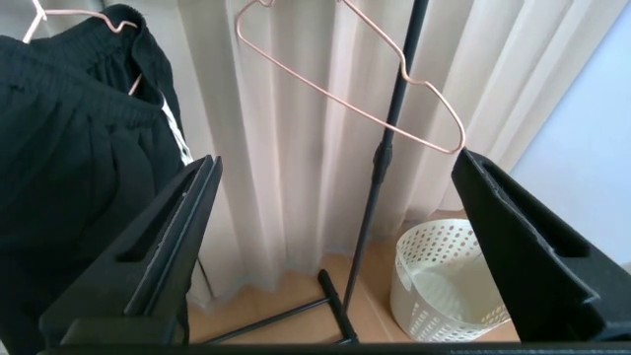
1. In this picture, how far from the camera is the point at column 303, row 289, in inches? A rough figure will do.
51 in
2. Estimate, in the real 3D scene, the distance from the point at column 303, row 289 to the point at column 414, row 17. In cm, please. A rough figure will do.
109 cm
